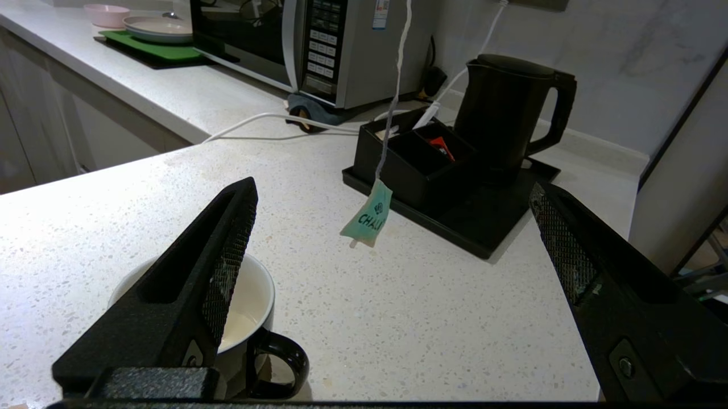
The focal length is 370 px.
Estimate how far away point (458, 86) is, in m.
0.92
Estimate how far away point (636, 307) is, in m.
0.08
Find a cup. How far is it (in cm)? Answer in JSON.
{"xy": [251, 342], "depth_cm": 21.3}
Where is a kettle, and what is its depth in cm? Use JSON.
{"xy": [512, 83], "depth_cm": 54.0}
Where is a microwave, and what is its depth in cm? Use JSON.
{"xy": [314, 46], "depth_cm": 69.0}
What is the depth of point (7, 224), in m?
0.37
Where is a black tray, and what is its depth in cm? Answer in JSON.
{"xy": [474, 223], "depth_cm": 50.3}
